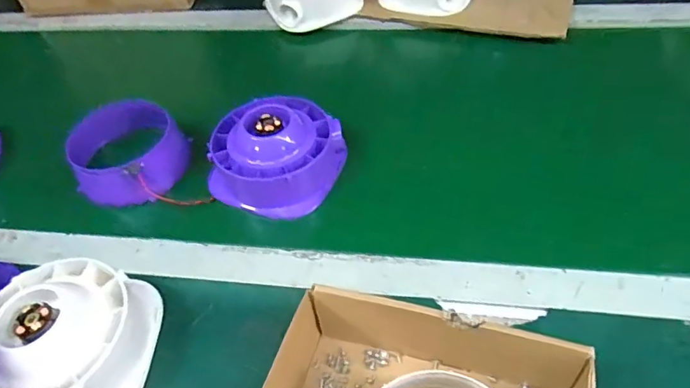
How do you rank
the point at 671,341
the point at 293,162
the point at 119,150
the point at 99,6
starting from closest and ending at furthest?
1. the point at 671,341
2. the point at 293,162
3. the point at 119,150
4. the point at 99,6

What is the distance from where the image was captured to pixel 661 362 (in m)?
0.362

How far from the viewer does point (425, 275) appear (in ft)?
1.403

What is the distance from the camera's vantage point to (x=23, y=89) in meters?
0.852

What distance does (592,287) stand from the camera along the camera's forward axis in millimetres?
403

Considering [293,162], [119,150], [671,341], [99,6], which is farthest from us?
[99,6]

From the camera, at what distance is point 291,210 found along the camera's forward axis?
1.660ft

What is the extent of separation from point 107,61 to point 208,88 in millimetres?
172

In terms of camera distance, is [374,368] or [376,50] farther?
[376,50]

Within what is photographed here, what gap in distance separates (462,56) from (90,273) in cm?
60.7

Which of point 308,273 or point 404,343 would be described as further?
point 308,273

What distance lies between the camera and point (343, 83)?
31.85 inches

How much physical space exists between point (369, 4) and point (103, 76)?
17.99 inches

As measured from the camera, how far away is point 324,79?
2.627 feet

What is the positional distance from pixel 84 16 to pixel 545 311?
30.19 inches

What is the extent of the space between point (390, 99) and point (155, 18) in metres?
0.398

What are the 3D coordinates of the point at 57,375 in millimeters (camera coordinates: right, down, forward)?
(-210, 132, 352)

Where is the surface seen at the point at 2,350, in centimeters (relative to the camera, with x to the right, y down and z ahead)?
(-25.0, 11.4, 35.3)

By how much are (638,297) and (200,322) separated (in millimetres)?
365

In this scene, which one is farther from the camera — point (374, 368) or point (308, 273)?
point (308, 273)

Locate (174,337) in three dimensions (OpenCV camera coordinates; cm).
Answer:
(-14.5, 12.2, 41.0)

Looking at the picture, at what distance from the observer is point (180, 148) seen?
0.543 metres

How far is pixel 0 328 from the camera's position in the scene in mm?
365
